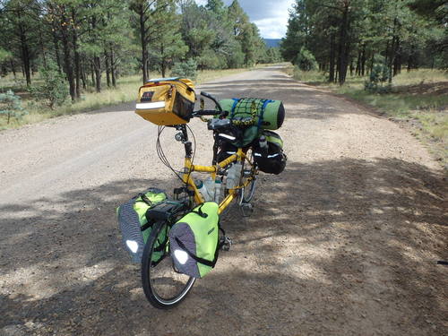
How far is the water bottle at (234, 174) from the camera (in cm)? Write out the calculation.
Edge pixels: (236, 162), (233, 189)
True size ≈ 34.1 cm
Size in the image = √((236 - 233)² + (189 - 162)²) = 27 px
Focal length ≈ 300 px
Depth = focal length × true size / size in the image = 300 × 34.1 / 27 = 378.9 cm
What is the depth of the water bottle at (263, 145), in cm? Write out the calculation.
Edge pixels: (262, 135), (264, 153)
True size ≈ 23.7 cm
Size in the image = √((264 - 262)² + (153 - 135)²) = 18 px
Depth = focal length × true size / size in the image = 300 × 23.7 / 18 = 395.0 cm
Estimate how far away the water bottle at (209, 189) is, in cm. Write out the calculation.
Edge pixels: (209, 177), (209, 201)
True size ≈ 24.6 cm
Size in the image = 201 - 177 = 24 px
Depth = focal length × true size / size in the image = 300 × 24.6 / 24 = 307.5 cm
